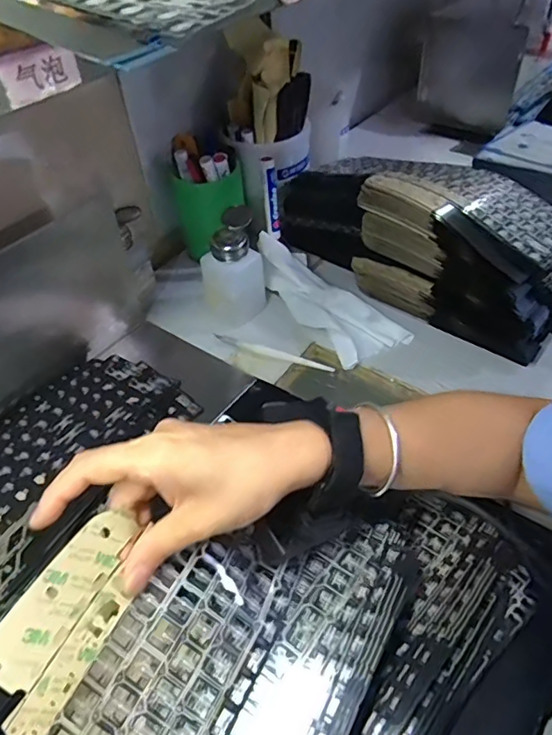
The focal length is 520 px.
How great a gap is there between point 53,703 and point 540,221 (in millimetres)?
568

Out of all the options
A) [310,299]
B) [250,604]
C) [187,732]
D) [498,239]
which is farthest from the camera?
[310,299]

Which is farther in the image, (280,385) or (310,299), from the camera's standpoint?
(310,299)

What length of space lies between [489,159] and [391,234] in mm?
280

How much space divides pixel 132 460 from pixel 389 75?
1.04 meters

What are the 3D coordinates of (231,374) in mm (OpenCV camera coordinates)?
(-49, 8, 568)

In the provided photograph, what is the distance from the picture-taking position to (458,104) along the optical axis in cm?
101.7

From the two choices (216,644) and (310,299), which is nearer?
(216,644)

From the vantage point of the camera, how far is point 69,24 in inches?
7.67

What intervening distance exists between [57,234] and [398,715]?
492mm

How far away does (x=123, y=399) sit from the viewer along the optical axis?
0.52 m

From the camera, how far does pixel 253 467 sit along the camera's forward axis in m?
0.28

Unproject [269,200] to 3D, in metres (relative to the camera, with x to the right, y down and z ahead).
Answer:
(-0.008, -0.196, 0.598)

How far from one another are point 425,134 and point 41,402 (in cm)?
79.0

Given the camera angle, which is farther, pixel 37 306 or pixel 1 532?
pixel 37 306

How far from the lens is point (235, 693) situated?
0.29m

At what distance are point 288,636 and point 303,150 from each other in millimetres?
587

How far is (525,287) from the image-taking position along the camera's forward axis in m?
0.49

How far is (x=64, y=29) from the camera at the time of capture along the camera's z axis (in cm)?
19.5

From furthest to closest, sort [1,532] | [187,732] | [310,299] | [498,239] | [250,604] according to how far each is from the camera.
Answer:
[310,299] > [498,239] > [1,532] > [250,604] > [187,732]

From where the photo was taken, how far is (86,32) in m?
0.19

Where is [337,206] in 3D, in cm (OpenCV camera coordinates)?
(7.4, -19.3, 61.1)

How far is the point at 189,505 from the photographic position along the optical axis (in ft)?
0.92
